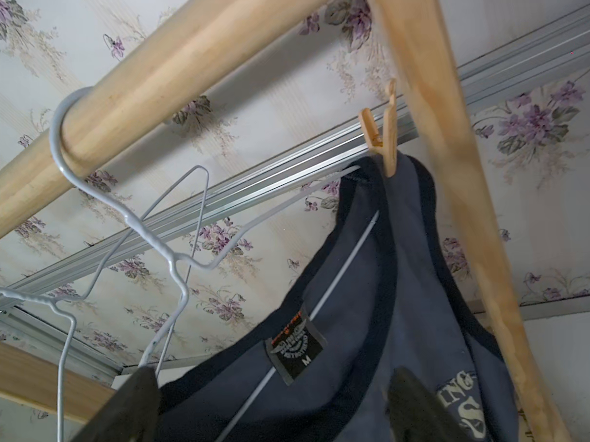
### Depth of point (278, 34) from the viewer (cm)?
11

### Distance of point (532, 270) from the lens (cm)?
51

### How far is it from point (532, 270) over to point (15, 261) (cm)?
94

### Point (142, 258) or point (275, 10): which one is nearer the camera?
point (275, 10)

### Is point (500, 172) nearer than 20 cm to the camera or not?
No

